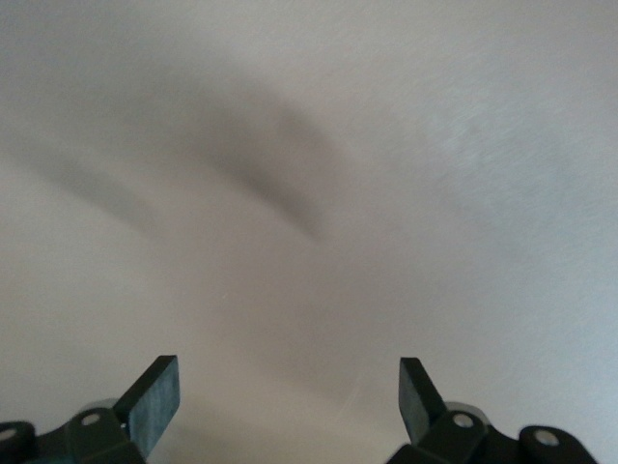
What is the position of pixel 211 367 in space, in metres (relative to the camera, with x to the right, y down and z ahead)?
(-0.073, 0.096, 0.271)

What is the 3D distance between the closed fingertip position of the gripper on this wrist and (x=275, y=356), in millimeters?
102

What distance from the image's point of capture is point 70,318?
0.25m

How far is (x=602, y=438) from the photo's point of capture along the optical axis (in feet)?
0.99

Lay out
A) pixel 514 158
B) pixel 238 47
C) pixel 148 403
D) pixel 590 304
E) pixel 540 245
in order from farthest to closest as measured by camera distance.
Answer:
pixel 590 304, pixel 540 245, pixel 514 158, pixel 238 47, pixel 148 403

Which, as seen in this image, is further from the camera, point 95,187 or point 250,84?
point 95,187

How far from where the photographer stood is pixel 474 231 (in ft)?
0.68

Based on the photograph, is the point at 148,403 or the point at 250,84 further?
the point at 250,84

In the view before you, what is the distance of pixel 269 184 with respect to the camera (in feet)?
0.65

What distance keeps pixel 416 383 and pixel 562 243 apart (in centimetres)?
14.2

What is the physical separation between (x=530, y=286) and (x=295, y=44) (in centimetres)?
19.2

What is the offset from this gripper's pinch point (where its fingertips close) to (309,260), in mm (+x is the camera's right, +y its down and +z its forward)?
(9, -48, 57)

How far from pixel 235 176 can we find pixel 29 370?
0.757ft

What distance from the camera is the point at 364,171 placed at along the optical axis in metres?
0.19

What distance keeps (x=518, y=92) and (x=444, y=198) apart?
0.06 meters

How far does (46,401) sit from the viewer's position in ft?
0.97

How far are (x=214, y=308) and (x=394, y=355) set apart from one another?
0.13m

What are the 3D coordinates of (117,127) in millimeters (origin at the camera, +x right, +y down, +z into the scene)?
(-96, -54, 184)

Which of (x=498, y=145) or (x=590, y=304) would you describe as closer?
(x=498, y=145)

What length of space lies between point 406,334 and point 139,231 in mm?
179

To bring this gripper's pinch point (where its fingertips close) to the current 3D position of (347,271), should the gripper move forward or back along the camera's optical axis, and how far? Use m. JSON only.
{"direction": "forward", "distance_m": 0.060}

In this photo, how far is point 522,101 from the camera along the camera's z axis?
173 mm

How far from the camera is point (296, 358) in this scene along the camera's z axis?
10.38 inches

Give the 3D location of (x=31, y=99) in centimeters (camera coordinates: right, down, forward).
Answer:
(-13.4, -6.6, 17.8)

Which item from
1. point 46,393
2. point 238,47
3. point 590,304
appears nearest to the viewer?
point 238,47

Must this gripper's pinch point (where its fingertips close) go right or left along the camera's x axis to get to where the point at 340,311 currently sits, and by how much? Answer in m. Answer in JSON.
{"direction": "right", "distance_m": 0.029}

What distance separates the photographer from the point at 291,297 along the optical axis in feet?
0.77
